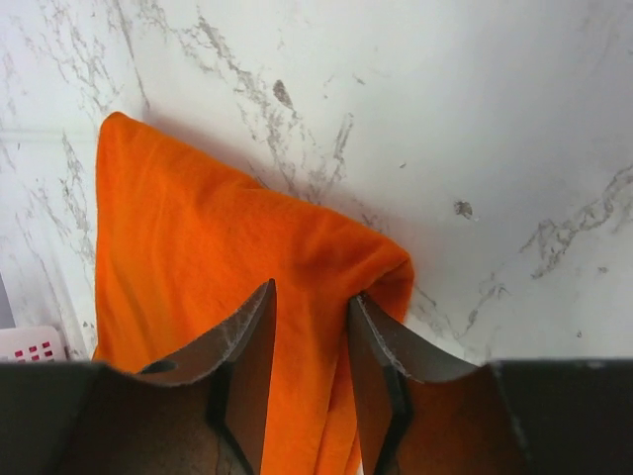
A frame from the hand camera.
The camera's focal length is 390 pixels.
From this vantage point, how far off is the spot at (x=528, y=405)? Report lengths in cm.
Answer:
3 cm.
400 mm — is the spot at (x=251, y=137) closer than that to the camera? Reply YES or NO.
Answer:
YES.
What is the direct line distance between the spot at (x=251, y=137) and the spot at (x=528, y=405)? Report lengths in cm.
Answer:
18 cm.
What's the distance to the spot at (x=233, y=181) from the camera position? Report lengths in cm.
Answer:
18 cm.
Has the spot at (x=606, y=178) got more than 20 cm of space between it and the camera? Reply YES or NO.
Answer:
NO.
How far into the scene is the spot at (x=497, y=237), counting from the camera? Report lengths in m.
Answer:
0.12 m.
